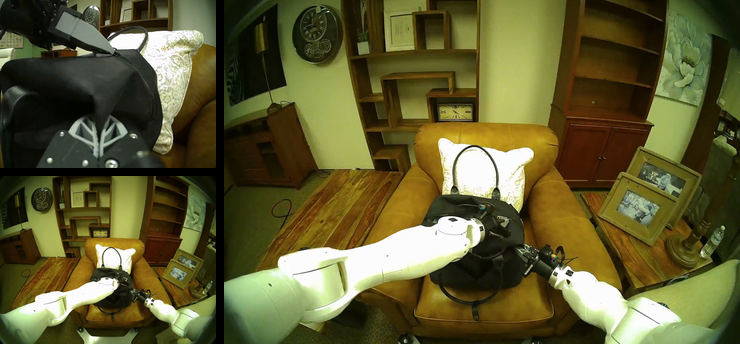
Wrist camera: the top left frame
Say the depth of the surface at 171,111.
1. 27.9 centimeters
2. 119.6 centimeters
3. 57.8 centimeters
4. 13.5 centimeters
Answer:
1
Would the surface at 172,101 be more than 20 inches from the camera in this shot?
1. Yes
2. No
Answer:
2
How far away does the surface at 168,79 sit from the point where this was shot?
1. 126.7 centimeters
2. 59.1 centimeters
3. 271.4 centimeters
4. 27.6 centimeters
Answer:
4
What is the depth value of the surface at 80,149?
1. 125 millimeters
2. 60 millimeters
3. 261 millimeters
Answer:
2
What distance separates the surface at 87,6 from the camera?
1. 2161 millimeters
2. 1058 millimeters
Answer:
1
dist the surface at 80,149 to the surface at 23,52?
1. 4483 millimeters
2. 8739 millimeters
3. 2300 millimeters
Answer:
1
